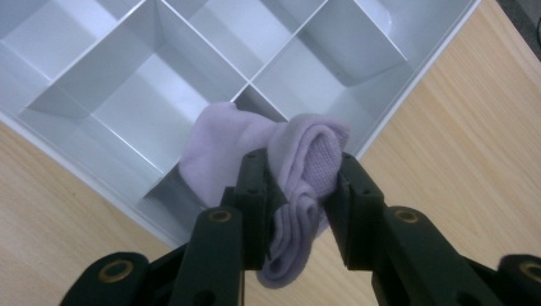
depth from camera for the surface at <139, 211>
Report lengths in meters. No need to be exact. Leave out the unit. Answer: 0.11
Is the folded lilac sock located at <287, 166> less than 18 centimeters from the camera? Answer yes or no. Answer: yes
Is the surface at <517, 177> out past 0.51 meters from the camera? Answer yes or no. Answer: no
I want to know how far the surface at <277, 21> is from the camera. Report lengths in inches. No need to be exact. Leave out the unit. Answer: 8
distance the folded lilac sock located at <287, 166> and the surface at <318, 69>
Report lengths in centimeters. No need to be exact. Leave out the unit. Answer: 15
